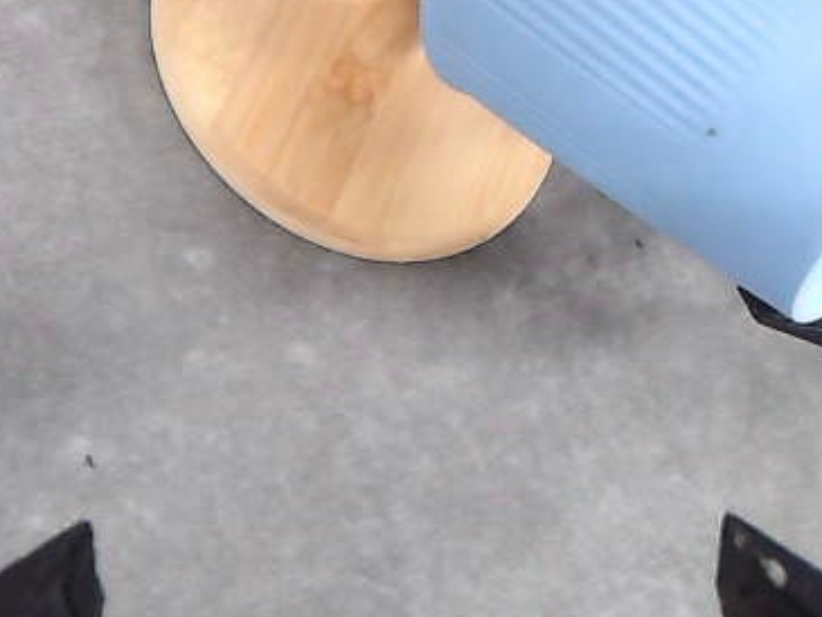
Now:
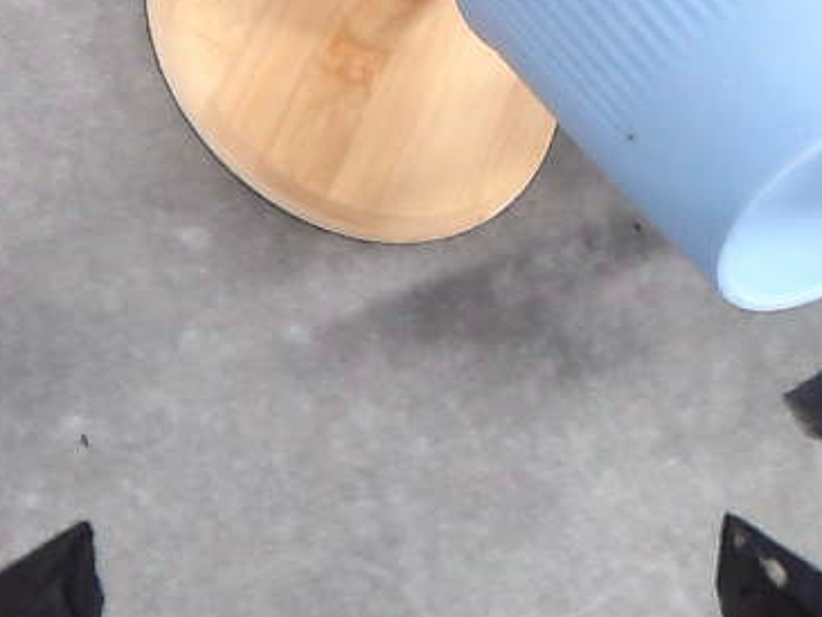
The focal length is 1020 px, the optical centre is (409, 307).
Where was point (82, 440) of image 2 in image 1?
[87, 461]
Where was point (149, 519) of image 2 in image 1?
[154, 539]
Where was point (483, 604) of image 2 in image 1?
out of view
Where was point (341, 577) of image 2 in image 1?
[345, 596]
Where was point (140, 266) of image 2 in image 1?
[145, 287]
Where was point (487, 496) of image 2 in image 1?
[491, 514]
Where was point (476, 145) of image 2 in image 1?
[477, 164]
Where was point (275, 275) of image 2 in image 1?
[279, 295]
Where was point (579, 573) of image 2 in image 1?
[583, 590]
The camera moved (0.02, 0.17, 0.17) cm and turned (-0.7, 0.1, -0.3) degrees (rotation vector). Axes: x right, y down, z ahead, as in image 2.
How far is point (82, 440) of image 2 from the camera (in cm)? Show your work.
Same point in image 1: (87, 461)
Lens distortion: small
Corrected for the turn = (87, 461) rotated by (0.7, -0.1, 0.3) degrees = (85, 447)
Disparity in y = 447 − 440 = 7 px, too small to triangulate
Depth by eye ≈ 28.7 cm
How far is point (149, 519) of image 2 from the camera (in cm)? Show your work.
Same point in image 1: (154, 539)
Lens distortion: small
Corrected for the turn = (154, 539) rotated by (0.7, -0.1, 0.3) degrees = (152, 525)
Disparity in y = 525 − 519 = 6 px, too small to triangulate
Depth by eye ≈ 28.9 cm
